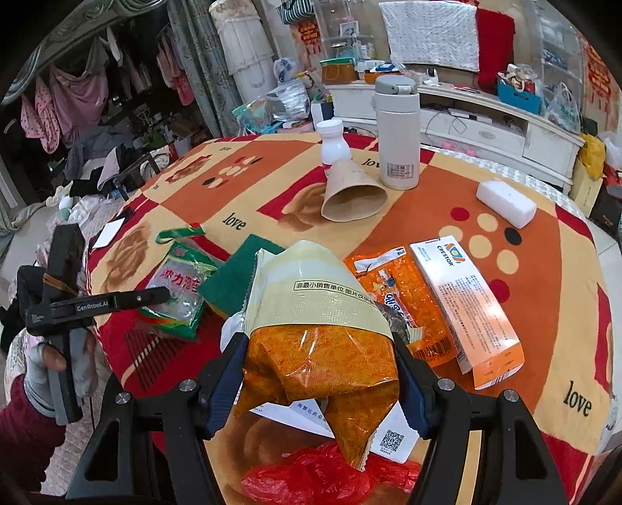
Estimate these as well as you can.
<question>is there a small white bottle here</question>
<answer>yes</answer>
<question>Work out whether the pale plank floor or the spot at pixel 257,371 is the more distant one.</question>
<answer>pale plank floor not found</answer>
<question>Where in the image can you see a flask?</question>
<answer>399,132</answer>
